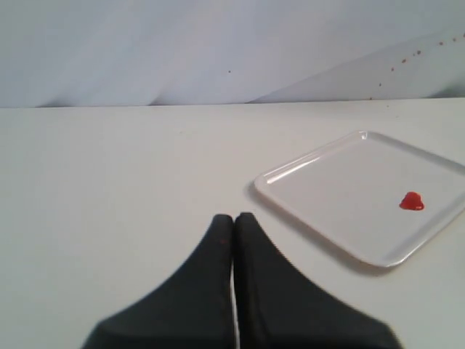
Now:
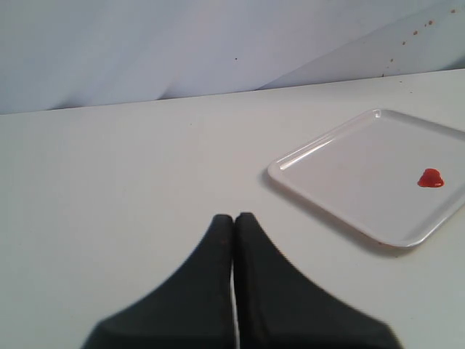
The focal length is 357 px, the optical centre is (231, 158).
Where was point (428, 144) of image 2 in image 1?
[411, 168]
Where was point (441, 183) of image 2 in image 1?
[421, 206]
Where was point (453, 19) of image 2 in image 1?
[441, 50]
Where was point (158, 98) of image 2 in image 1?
[150, 104]
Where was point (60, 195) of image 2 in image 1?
[43, 194]
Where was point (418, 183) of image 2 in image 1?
[400, 205]
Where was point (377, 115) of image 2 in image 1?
[363, 137]
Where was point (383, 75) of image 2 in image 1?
[371, 98]
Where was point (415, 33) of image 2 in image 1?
[403, 61]
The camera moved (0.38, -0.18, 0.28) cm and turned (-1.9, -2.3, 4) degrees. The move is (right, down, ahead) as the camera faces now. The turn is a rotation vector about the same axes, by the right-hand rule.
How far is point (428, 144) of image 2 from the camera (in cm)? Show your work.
In image 1: (411, 168)
Lens distortion: small
Without the rotation = (411, 168) rotated by (1.9, 2.3, -4) degrees = (429, 143)
Disparity in x = 429 - 428 = 1 px, too small to triangulate
Estimated depth ≈ 46.6 cm
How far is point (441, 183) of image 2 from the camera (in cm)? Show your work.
In image 1: (421, 206)
Lens distortion: small
Without the rotation = (421, 206) rotated by (1.9, 2.3, -4) degrees = (442, 181)
Disparity in y = 181 - 183 = -2 px, too small to triangulate
Estimated depth ≈ 39.8 cm
